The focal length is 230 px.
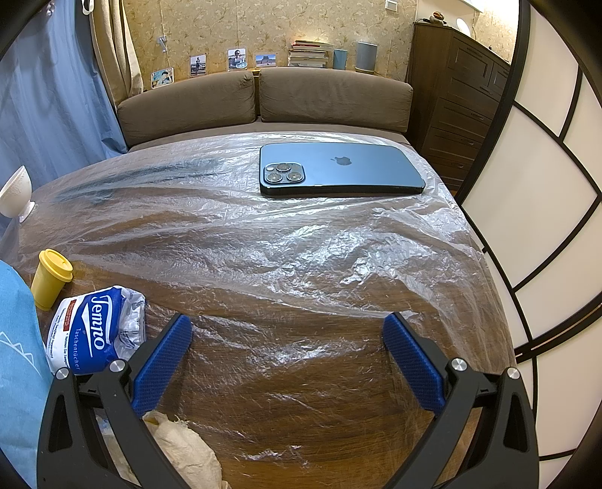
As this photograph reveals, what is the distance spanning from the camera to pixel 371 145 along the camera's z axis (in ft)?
0.695

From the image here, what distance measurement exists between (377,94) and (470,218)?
83.5 cm

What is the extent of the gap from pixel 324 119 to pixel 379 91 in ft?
1.229

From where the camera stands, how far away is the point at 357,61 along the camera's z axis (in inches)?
41.38

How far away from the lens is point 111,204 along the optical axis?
0.559ft

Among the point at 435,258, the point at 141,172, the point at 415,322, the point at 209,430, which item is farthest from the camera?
the point at 141,172

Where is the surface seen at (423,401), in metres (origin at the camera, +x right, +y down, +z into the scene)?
(0.049, 0.056, 0.063)

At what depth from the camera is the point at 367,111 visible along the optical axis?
1.093 metres

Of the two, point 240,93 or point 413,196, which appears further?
point 240,93

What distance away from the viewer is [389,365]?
10.0 cm

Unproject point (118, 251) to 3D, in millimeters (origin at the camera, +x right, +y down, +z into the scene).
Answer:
(-130, -1, 138)

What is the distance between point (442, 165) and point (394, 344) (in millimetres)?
1607

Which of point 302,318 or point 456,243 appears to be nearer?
point 302,318

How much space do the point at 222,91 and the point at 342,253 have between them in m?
1.319

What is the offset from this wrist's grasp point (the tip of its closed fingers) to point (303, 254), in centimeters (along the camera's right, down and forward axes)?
(0.6, -3.5, 0.8)

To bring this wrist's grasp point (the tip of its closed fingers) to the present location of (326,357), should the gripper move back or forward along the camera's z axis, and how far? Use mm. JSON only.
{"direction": "back", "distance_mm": 26}

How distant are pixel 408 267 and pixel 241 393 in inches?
4.75

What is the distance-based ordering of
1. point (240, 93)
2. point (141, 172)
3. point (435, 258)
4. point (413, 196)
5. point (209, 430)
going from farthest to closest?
point (240, 93) → point (141, 172) → point (413, 196) → point (435, 258) → point (209, 430)

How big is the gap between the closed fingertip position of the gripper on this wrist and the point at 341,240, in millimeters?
56

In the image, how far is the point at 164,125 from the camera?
110.9 cm

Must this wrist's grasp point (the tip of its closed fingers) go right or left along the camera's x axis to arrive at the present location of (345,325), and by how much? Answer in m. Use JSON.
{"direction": "right", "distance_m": 0.026}

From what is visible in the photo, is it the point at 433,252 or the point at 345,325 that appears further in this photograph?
the point at 433,252

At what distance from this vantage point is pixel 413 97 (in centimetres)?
111.2

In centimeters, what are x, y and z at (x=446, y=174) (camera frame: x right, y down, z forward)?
(106.4, -53.6, 127.6)

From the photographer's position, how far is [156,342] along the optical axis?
8.0cm

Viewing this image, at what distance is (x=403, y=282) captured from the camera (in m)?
0.127

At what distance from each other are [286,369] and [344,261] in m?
0.070
